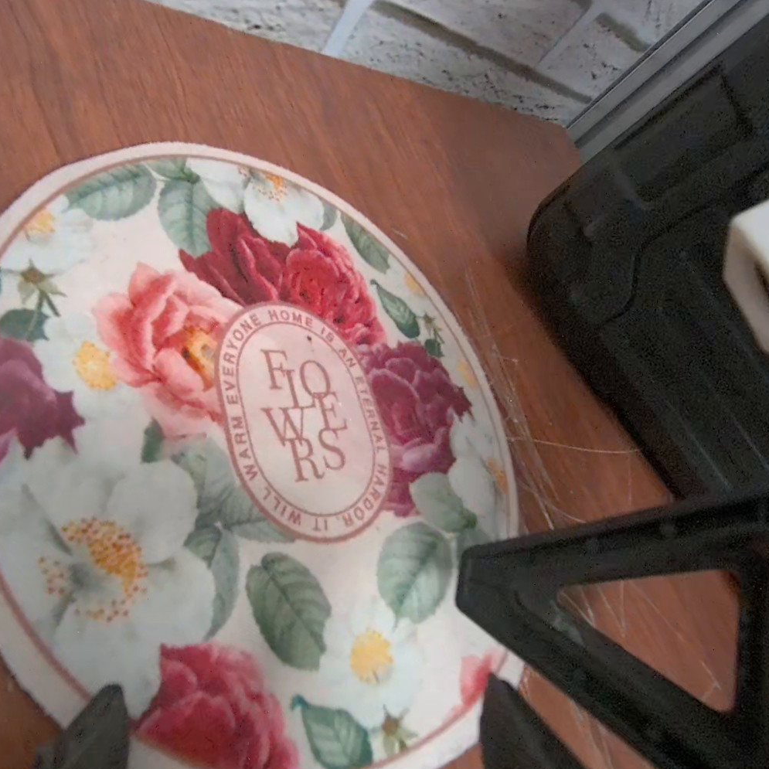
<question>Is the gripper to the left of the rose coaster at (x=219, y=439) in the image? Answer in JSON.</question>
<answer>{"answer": false}</answer>
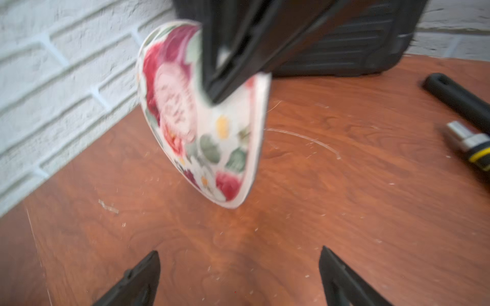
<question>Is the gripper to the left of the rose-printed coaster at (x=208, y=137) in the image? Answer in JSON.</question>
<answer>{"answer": false}</answer>
